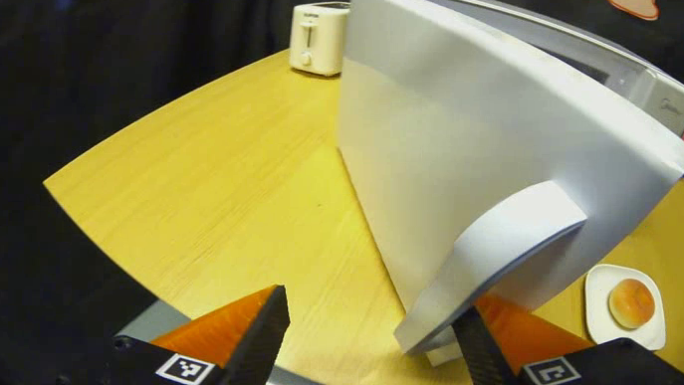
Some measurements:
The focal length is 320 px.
Operator: What is the depth value of the surface at (x=239, y=202)?
(A) 26.7 inches (B) 13.7 inches
Robot: B
Operator: closer one? the white toaster at (x=319, y=37) / the plate at (x=601, y=289)
(A) the plate (B) the white toaster
Robot: A
Operator: What is the direct line distance between the plate at (x=601, y=289) and the white toaster at (x=319, y=37)?
(A) 26.3 inches (B) 7.8 inches (C) 4.3 inches (D) 14.4 inches
Robot: A
Operator: Depth estimate for the surface at (x=276, y=177), please.
(A) 15.2 inches (B) 7.0 inches (C) 33.4 inches (D) 3.2 inches
Robot: A
